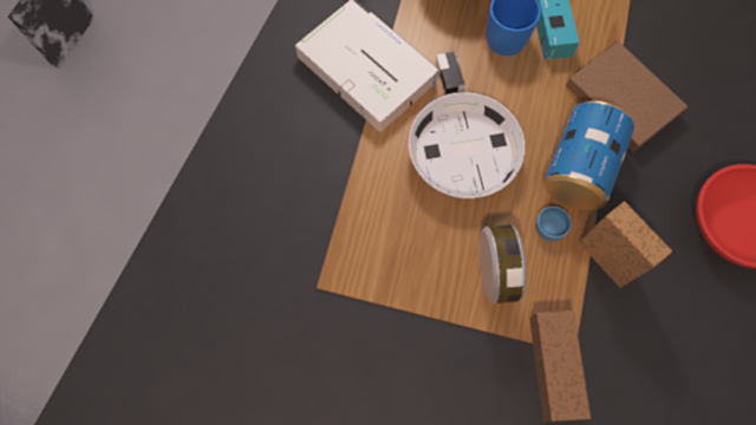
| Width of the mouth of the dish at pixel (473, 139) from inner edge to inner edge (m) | 0.136 |
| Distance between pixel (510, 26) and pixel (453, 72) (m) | 0.113 |
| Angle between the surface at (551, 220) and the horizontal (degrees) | 1 |
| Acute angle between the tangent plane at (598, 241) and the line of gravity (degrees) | 0 |
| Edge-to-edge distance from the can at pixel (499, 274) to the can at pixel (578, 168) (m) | 0.072 |
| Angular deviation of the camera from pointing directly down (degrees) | 19 |
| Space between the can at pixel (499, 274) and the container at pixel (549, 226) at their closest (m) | 0.040 |
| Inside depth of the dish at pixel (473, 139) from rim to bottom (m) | 0.027 |
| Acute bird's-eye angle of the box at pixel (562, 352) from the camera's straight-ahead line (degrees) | 2 |
